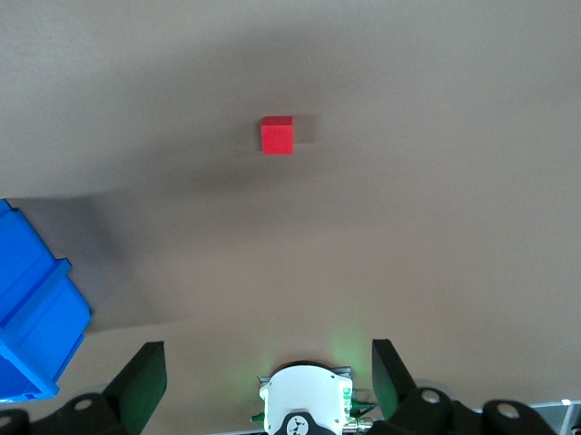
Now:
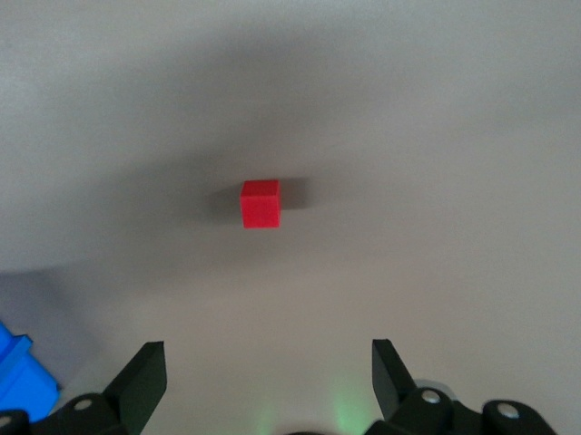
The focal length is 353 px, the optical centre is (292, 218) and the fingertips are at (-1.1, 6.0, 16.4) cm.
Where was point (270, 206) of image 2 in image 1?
[286, 135]
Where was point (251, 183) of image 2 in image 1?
[269, 117]
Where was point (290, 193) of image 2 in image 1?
[303, 127]
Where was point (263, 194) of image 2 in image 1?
[280, 124]
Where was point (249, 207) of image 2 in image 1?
[268, 135]
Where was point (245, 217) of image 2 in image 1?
[264, 144]
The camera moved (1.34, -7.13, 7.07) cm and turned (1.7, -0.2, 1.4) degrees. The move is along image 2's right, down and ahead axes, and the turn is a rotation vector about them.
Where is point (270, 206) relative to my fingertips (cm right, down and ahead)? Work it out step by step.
Match in image 1: (286, 135)
Lens distortion: small
With the camera's turn undone = (286, 135) rotated by (-1.7, 0.2, -1.4) degrees = (285, 146)
Parallax in y = 146 - 206 = -60 px
Pixels from centre = 146 - 218 = -72 px
Depth = (focal length * move down - pixels from centre * move ahead) / parallax = (353 * (-7.13) - (-72) * 7.07) / (-60) = (-2516.89 - (-509.04)) / (-60) = -2007.85 / (-60) = 33.5 cm
Right of the camera = (x - centre x) * depth / focal length = (270 - 292) * 33.5 / 353 = -2.1 cm
Down from the camera = (y - centre y) * depth / focal length = (206 - 218) * 33.5 / 353 = -1.1 cm
From the fingertips = (right, down, depth) - fingertips = (-2.1, -1.1, 33.5) - (-1.1, 6.0, 16.4) = (-1.0, -7.1, 17.1) cm
Between the fingers? no
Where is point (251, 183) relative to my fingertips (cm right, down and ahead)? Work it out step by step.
Match in image 1: (269, 117)
Lens distortion: small
With the camera's turn undone = (269, 117) rotated by (-1.7, 0.2, -1.4) degrees = (268, 129)
Parallax in y = 129 - 183 = -54 px
Pixels from centre = 129 - 218 = -89 px
Depth = (focal length * move down - pixels from centre * move ahead) / parallax = (353 * (-7.13) - (-89) * 7.07) / (-54) = (-2516.89 - (-629.23)) / (-54) = -1887.66 / (-54) = 35.0 cm
Right of the camera = (x - centre x) * depth / focal length = (251 - 292) * 35.0 / 353 = -4.1 cm
Down from the camera = (y - centre y) * depth / focal length = (183 - 218) * 35.0 / 353 = -3.5 cm
From the fingertips = (right, down, depth) - fingertips = (-4.1, -3.5, 35.0) - (-1.1, 6.0, 16.4) = (-3.0, -9.5, 18.6) cm
Between the fingers? no
